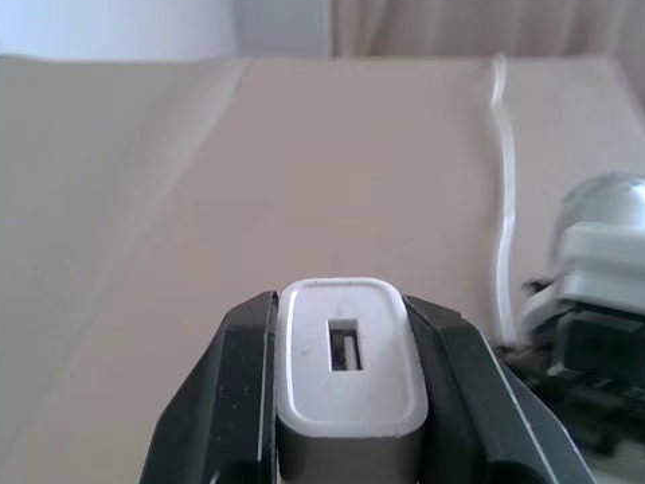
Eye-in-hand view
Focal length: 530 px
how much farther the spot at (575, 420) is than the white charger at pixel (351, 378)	0.14 m
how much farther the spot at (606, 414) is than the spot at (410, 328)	0.13 m
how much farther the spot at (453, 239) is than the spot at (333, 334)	0.32 m
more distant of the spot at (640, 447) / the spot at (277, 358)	the spot at (640, 447)
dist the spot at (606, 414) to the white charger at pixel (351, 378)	0.18 m
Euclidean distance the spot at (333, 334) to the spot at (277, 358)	0.01 m
